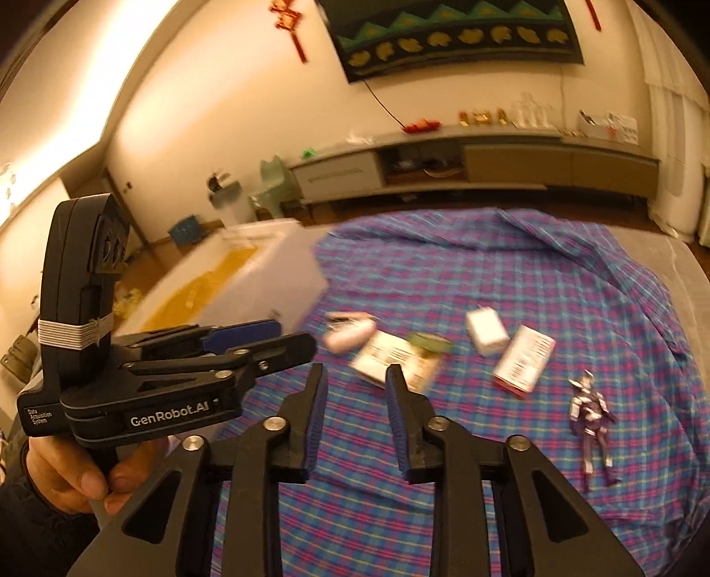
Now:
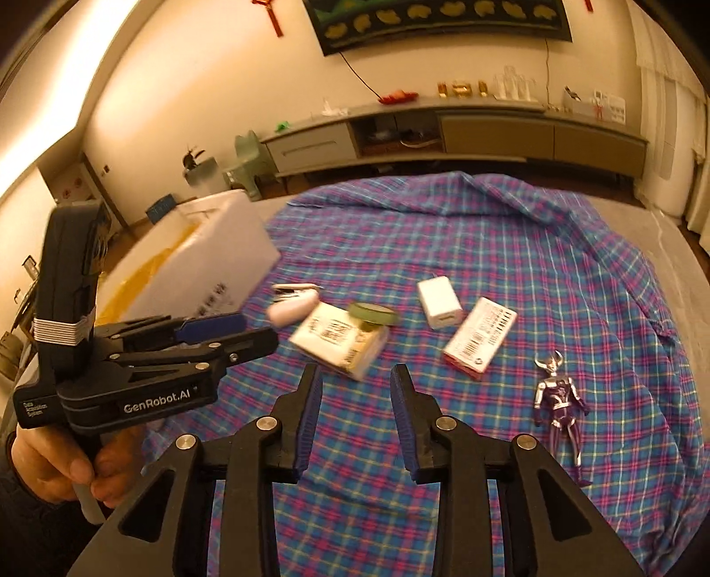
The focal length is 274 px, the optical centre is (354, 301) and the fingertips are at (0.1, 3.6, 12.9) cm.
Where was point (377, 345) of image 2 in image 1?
[438, 371]
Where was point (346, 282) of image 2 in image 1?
[398, 312]
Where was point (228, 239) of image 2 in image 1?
[283, 268]
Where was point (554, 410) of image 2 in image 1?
[587, 422]
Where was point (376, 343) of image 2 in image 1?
[436, 370]
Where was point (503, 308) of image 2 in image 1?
[541, 335]
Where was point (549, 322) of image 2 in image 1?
[582, 346]
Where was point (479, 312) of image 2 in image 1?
[521, 339]
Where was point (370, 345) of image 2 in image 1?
[432, 371]
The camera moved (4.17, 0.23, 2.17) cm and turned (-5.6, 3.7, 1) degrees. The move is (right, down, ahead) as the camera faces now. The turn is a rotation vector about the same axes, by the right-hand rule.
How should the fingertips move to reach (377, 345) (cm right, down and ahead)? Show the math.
In image 1: (438, 371)
Lens distortion: too large to triangulate
Depth ≈ 23.6 cm
Right of the camera = (x − centre x) × depth / focal length = (377 − 354) × 23.6 / 274 = 2.0 cm
Down from the camera = (y − centre y) × depth / focal length = (345 − 301) × 23.6 / 274 = 3.8 cm
From the fingertips = (right, down, depth) − fingertips = (2.0, 3.8, 23.6) − (0.1, 3.6, 12.9) = (1.9, 0.2, 10.7) cm
Is that point where the fingertips would close? no
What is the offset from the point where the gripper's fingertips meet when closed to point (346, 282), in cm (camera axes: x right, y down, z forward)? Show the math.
In image 1: (398, 312)
Lens distortion: small
Corrected for the turn = (398, 312) rotated by (5.6, -3.7, -1) degrees = (380, 285)
Disparity in x = 380 − 346 = 34 px
Pixels from centre = 380 − 354 = 26 px
Depth = (focal length × move right − pixels from centre × move ahead) / disparity = (274 × 4.17 − 26 × 2.17) / 34 = (1142.58 − 56.42) / 34 = 1086.16 / 34 = 31.9 cm
Right of the camera = (x − centre x) × depth / focal length = (346 − 354) × 31.9 / 274 = -0.9 cm
Down from the camera = (y − centre y) × depth / focal length = (282 − 301) × 31.9 / 274 = -2.2 cm
From the fingertips = (right, down, depth) − fingertips = (-0.9, -2.2, 31.9) − (0.1, 3.6, 12.9) = (-1.0, -5.8, 19.0) cm
Is that point where the fingertips would close? no
